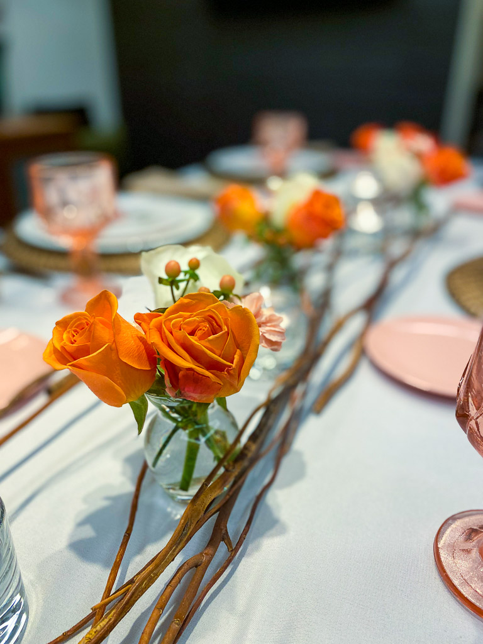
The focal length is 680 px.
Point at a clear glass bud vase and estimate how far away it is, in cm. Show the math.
Pixel: (187, 443)
Edges: (167, 492), (204, 403)
Apparent size = √((204 - 167)² + (492 - 403)²) = 96 px
True size ≈ 6.1 cm
Distance = focal length · true size / apparent size = 680 · 6.1 / 96 = 43.2 cm
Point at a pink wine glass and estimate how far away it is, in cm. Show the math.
Pixel: (77, 211)
Edges: (69, 153), (84, 304)
Apparent size = √((84 - 69)² + (304 - 153)²) = 152 px
True size ≈ 16.0 cm
Distance = focal length · true size / apparent size = 680 · 16.0 / 152 = 71.6 cm
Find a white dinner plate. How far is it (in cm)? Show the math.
Pixel: (131, 223)
Edges: (17, 235), (212, 216)
Apparent size = √((212 - 17)² + (235 - 216)²) = 196 px
True size ≈ 24.7 cm
Distance = focal length · true size / apparent size = 680 · 24.7 / 196 = 85.7 cm
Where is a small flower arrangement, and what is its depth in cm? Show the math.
Pixel: (171, 346)
Edges: (53, 368), (273, 312)
Apparent size = √((273 - 53)² + (368 - 312)²) = 227 px
True size ≈ 12.1 cm
Distance = focal length · true size / apparent size = 680 · 12.1 / 227 = 36.2 cm
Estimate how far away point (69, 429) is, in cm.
51.8
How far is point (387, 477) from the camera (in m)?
0.464
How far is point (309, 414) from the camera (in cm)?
53.4
